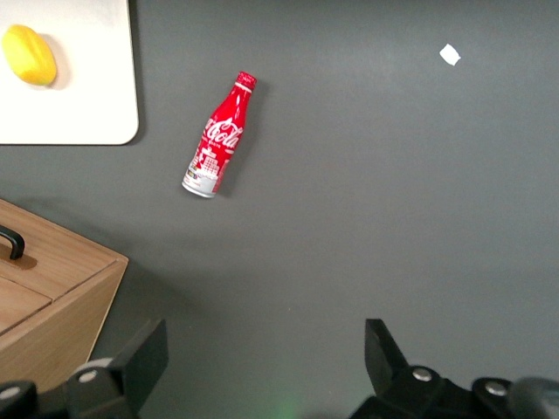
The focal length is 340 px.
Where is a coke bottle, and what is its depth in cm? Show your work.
Location: (219, 140)
Edges: (195, 193), (249, 74)
Size in the image = √((249 - 195)² + (193 - 74)²) = 131 px
Real size ≈ 18.7 cm
Distance from the camera = focal length · real size / size in the image = 340 · 18.7 / 131 = 48.5 cm
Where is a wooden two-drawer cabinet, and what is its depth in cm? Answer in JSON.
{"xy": [44, 288], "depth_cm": 41.2}
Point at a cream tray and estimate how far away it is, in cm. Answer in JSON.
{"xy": [96, 105], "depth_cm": 51.8}
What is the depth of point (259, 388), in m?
0.620
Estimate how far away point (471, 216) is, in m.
0.545
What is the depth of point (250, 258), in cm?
56.7
